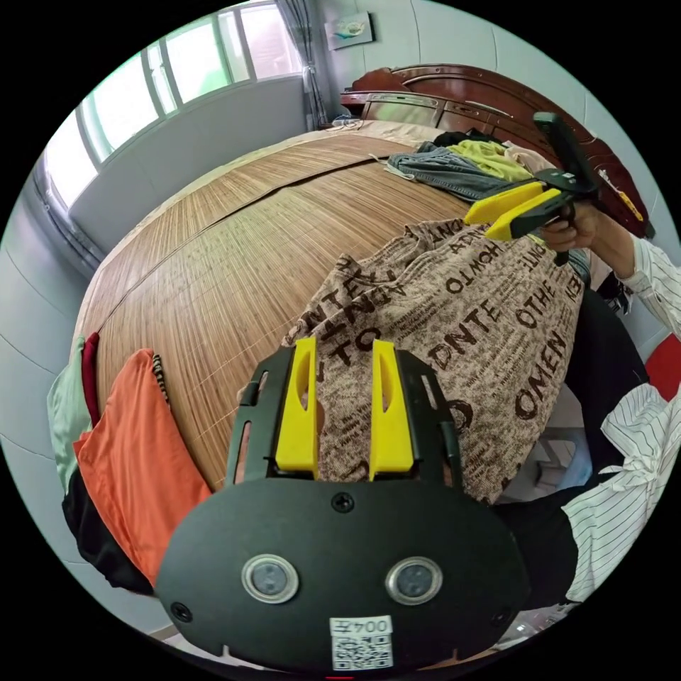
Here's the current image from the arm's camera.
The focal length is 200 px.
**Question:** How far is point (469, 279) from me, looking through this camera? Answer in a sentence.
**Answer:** The camera is separated from point (469, 279) by 12.2 inches.

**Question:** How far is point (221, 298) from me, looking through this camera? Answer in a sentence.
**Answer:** The camera is separated from point (221, 298) by 14.5 inches.

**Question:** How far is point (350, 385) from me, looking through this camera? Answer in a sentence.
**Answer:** The camera is separated from point (350, 385) by 9.9 inches.

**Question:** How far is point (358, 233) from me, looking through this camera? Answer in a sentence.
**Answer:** The camera is separated from point (358, 233) by 16.5 inches.

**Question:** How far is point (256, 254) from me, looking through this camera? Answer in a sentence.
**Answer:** The camera is separated from point (256, 254) by 16.4 inches.

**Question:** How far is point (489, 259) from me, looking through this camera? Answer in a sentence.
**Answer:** The camera is separated from point (489, 259) by 13.1 inches.

